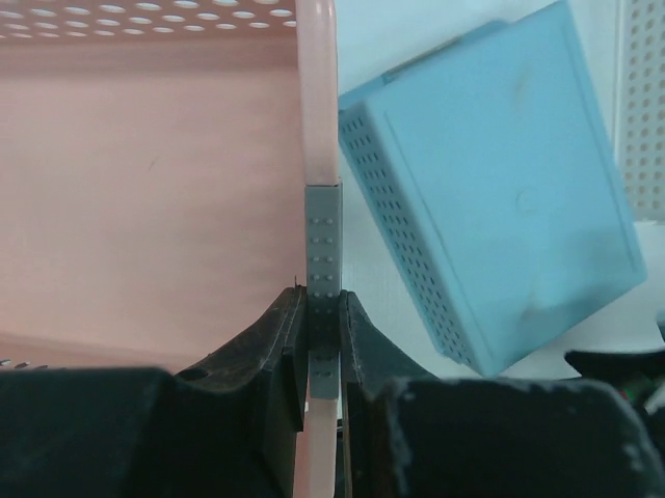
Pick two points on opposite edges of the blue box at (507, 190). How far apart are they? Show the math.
Actual size: about 26.8 cm
Edges: (441, 50), (572, 326)
Size in the image = sqrt((572 - 441)^2 + (326 - 50)^2) = 306 px
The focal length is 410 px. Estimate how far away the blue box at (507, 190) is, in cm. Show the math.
Depth = focal length * actual size / size in the image = 410 * 26.8 / 306 = 35.9 cm
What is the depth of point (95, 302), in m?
0.253
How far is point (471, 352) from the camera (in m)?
0.363
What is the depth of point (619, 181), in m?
0.358
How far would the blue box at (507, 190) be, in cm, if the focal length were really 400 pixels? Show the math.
Depth = focal length * actual size / size in the image = 400 * 26.8 / 306 = 35.0 cm
